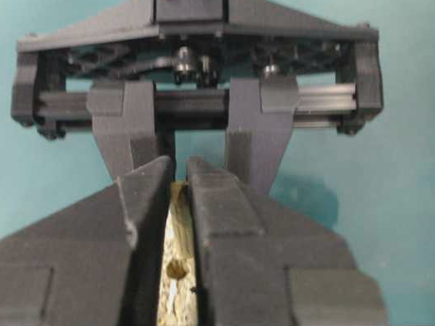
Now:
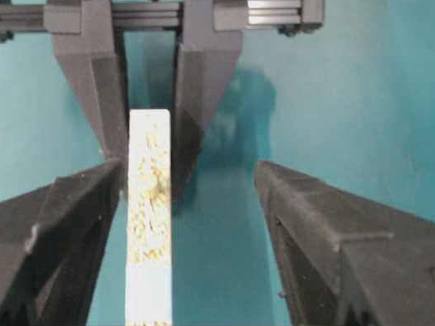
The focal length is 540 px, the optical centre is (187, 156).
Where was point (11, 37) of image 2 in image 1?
[62, 136]
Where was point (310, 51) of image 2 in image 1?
[376, 165]
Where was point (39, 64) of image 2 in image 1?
[90, 175]
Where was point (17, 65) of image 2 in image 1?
[68, 177]
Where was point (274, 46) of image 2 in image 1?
[336, 159]
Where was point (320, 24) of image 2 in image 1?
[380, 109]
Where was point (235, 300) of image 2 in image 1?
out of view
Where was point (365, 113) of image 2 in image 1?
out of view
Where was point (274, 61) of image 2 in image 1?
[336, 174]
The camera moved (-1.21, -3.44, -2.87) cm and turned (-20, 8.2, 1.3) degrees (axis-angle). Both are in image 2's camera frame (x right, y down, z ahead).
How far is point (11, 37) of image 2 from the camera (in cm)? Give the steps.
Match in image 1: (62, 136)
Lens distortion: small
Corrected for the turn = (62, 136) rotated by (20, -8.2, -1.3) degrees = (-40, -65)
Disparity in y = -65 − 37 = -102 px
Pixels from centre = -65 − 156 = -221 px
Depth = (focal length × move down − pixels from centre × move ahead) ÷ disparity = (540 × (-3.44) − (-221) × (-2.87)) ÷ (-102) = (-1857.6 − 634.27) ÷ (-102) = -2491.87 ÷ (-102) = 24.4 cm
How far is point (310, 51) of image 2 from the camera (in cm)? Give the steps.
Match in image 1: (376, 165)
Lens distortion: small
Corrected for the turn = (376, 165) rotated by (20, -8.2, -1.3) degrees = (298, -31)
Disparity in y = -31 − 51 = -82 px
Pixels from centre = -31 − 156 = -187 px
Depth = (focal length × move down − pixels from centre × move ahead) ÷ disparity = (540 × (-3.44) − (-187) × (-2.87)) ÷ (-82) = (-1857.6 − 536.69) ÷ (-82) = -2394.29 ÷ (-82) = 29.2 cm
